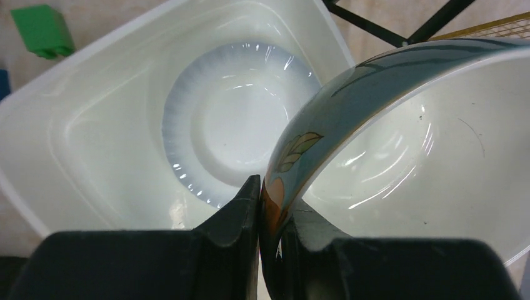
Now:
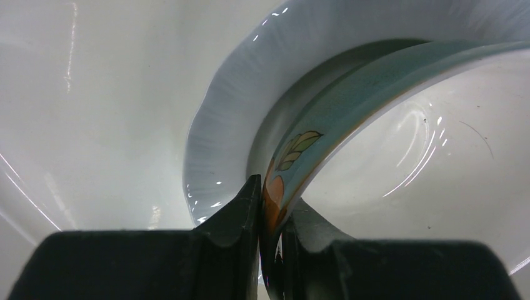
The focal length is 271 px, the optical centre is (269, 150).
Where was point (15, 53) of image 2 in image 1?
[91, 121]
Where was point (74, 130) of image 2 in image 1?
[116, 150]
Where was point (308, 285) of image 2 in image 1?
on the gripper
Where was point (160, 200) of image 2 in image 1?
[164, 180]
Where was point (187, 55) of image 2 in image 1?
[159, 101]
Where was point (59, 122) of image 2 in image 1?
[110, 148]
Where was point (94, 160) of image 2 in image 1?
[127, 164]
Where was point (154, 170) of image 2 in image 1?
[157, 162]
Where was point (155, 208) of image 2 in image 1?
[163, 186]
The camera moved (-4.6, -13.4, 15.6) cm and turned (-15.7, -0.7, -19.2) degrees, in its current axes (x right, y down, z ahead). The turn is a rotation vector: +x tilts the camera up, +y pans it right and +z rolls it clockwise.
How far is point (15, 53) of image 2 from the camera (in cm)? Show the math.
Match in image 1: (91, 121)
Lens distortion: small
With the camera's turn undone = (91, 121) rotated by (15.7, 0.7, 19.2) degrees = (112, -21)
Disparity in x = 112 - 15 = 97 px
Pixels from centre = 112 - 269 = -157 px
Depth = (focal length * move right - pixels from centre * move ahead) / disparity = (271 * (-4.6) - (-157) * 15.6) / 97 = (-1246.6 - (-2449.2)) / 97 = 1202.6 / 97 = 12.4 cm
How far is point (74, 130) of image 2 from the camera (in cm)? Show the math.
Match in image 1: (116, 150)
Lens distortion: small
With the camera's turn undone = (116, 150) rotated by (15.7, 0.7, 19.2) degrees = (132, 21)
Disparity in y = 21 - 130 = -109 px
Pixels from centre = 21 - 150 = -129 px
Depth = (focal length * move down - pixels from centre * move ahead) / disparity = (271 * (-13.4) - (-129) * 15.6) / (-109) = (-3631.4 - (-2012.4)) / (-109) = -1619 / (-109) = 14.9 cm
